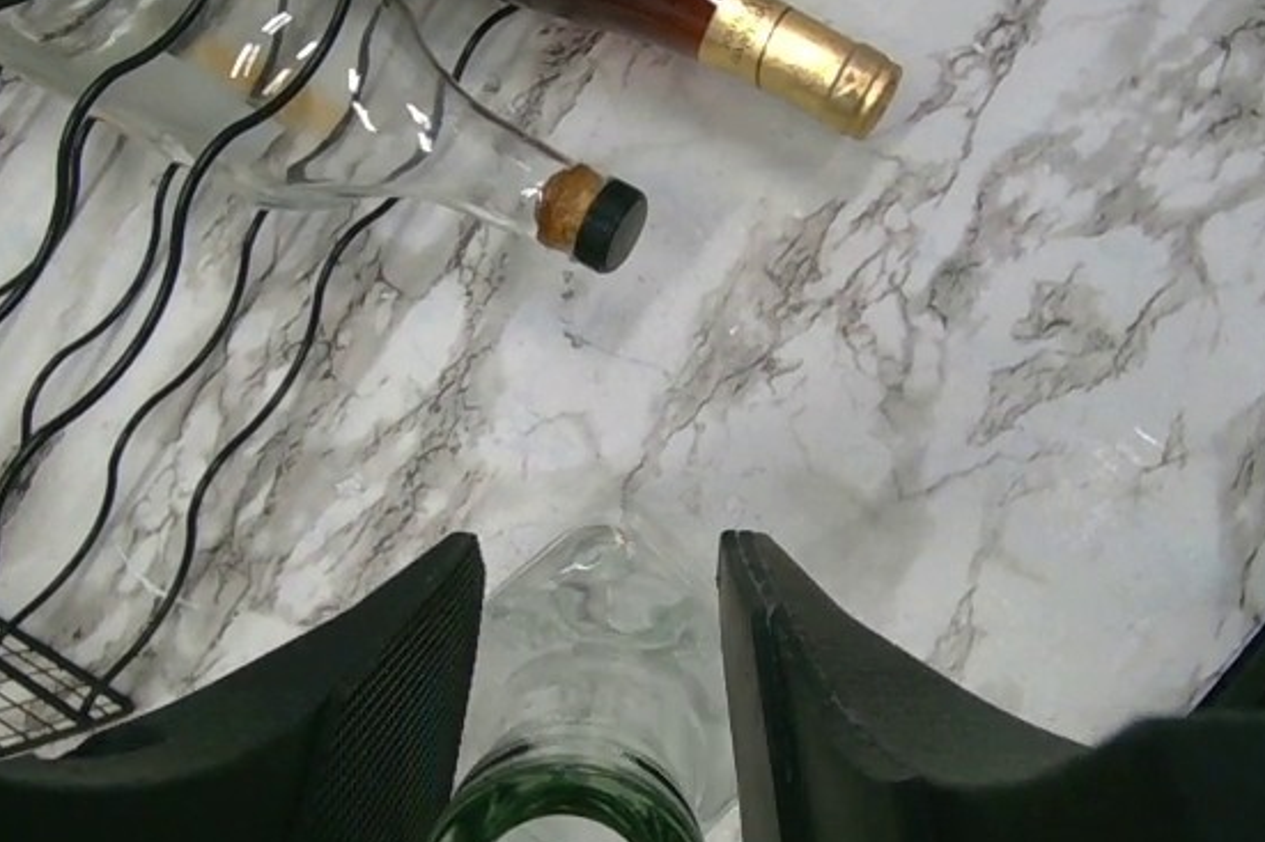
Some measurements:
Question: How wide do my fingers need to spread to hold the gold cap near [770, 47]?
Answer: 2.5cm

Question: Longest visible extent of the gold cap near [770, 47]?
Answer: 6.2cm

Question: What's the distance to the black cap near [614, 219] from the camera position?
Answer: 29.7cm

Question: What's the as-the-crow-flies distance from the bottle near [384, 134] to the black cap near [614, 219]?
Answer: 8.6cm

